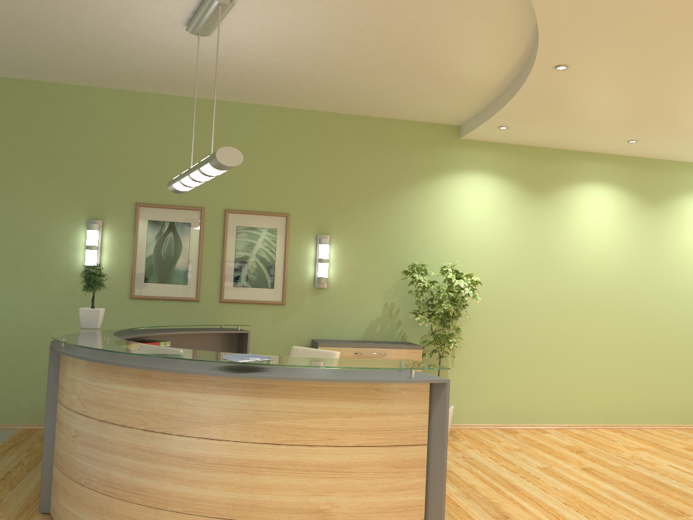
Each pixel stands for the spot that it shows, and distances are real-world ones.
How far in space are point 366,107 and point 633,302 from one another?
408 cm

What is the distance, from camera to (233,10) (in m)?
4.60

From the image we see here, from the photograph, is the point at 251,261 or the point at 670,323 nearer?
the point at 251,261

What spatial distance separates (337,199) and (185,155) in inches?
66.7

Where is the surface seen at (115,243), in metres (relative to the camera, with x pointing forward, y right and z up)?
(6.57, -2.39, 0.17)

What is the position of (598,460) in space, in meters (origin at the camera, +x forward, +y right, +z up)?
(6.10, 2.42, -1.93)

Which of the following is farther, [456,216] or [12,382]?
[456,216]

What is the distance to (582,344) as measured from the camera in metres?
7.63

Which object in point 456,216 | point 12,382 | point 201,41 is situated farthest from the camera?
point 456,216

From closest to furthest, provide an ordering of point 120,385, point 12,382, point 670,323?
point 120,385, point 12,382, point 670,323

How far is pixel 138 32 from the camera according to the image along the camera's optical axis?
5100 millimetres

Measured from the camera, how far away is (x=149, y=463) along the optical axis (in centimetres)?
333

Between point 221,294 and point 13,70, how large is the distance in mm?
2956

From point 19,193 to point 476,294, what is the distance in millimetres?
4813

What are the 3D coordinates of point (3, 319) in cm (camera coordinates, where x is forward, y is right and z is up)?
(632, -341, -59)

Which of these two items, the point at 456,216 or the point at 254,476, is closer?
the point at 254,476

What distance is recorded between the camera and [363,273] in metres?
7.10

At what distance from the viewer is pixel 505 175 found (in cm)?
751

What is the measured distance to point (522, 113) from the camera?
6287 mm

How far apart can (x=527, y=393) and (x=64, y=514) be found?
209 inches

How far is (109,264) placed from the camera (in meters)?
6.54

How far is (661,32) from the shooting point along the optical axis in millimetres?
4278

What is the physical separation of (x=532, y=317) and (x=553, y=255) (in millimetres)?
796
